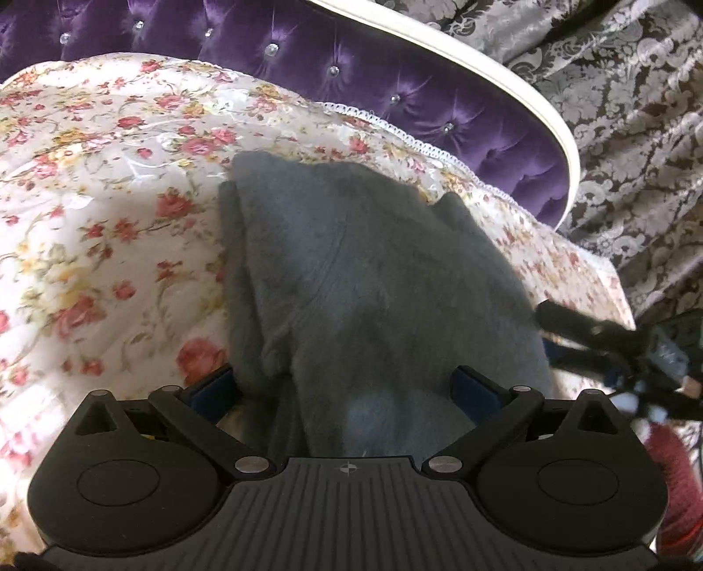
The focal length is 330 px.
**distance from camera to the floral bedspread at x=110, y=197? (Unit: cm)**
14.6 cm

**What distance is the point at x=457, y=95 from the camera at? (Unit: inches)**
15.3 in

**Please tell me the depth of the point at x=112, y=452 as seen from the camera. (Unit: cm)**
5.4 cm

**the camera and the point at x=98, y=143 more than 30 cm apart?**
no

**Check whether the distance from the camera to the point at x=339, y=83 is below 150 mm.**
no

